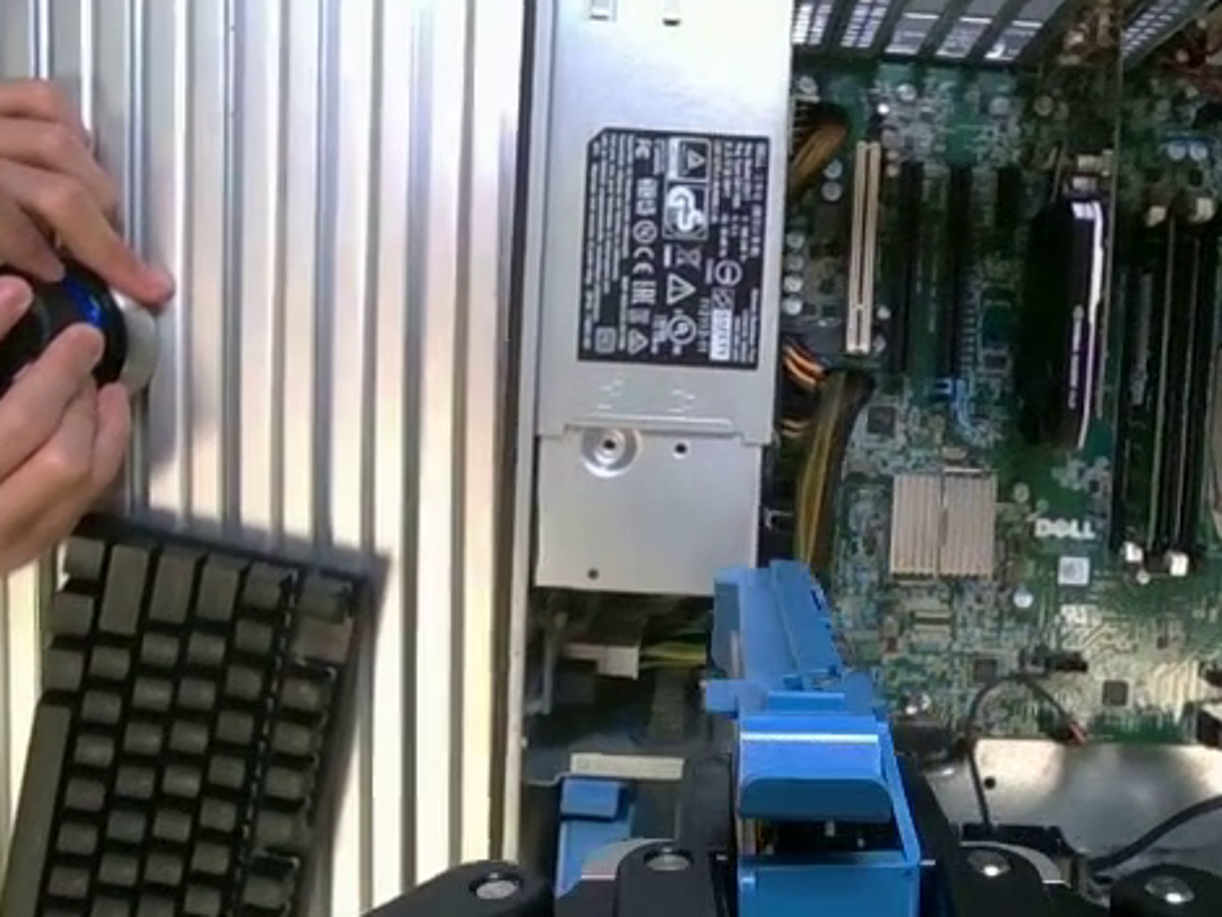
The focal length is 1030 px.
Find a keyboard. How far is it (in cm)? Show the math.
Position in the image: (155, 801)
Opposite edges: (23, 798), (306, 855)
Apparent size = √((306 - 23)² + (855 - 798)²) = 289 px
Physical size ≈ 11.8 cm
Distance from the camera = focal length × physical size / apparent size = 1030 × 11.8 / 289 = 42.1 cm
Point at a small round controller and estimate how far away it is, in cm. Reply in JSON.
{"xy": [53, 332], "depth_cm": 40.1}
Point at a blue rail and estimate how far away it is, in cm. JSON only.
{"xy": [809, 853], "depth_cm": 11.7}
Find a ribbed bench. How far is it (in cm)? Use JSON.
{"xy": [412, 230], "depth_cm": 45.3}
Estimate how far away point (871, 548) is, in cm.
44.3
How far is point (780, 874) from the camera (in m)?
0.11
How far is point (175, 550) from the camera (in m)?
0.43
